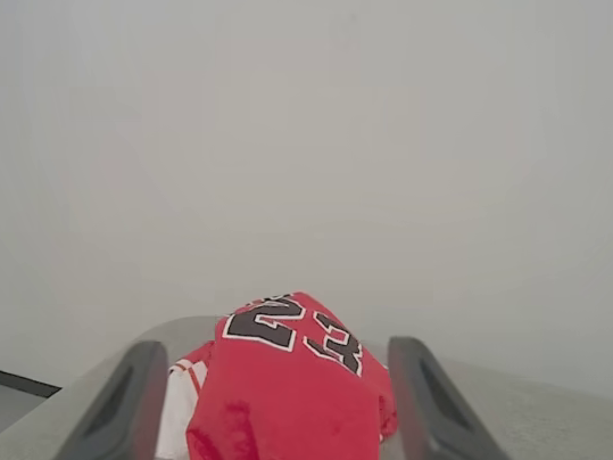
Tell me the distance from the viewpoint to point column 208, row 245. Give it in cm. Round it. Spell it out. -> eighty-five centimetres
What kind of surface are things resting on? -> A plain grey surface
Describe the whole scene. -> A crumpled red jersey with black, white-edged numbers lies on a grey surface, with some white material showing at its left side. Two blurry dark gripper fingers frame it on either side. Behind it is a large, plain pale grey background.
What's the camera's distance to point column 347, row 163, in cm? Round it. Spell it out. -> seventy-six centimetres
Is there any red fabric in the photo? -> Yes, there is red fabric in view.
Need depth of the garment near column 288, row 449 from the camera. Give it in cm. Round it. Spell it out. -> twenty-seven centimetres
